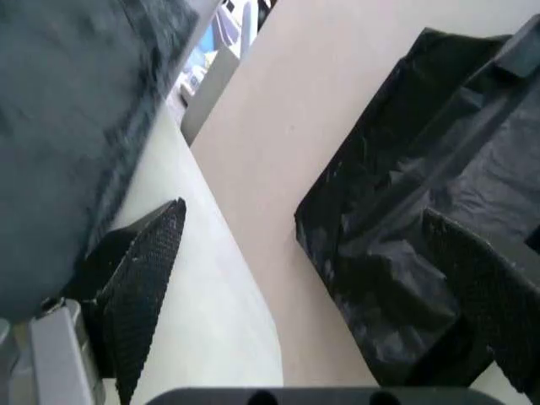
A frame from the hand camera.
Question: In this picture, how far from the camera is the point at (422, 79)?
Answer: about 409 millimetres

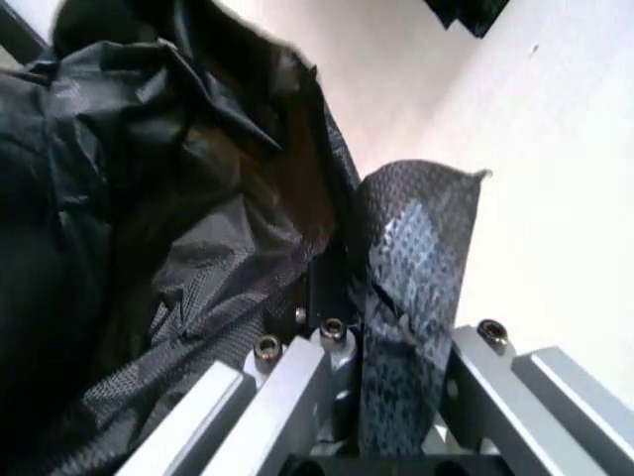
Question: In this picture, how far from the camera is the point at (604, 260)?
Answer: about 374 millimetres

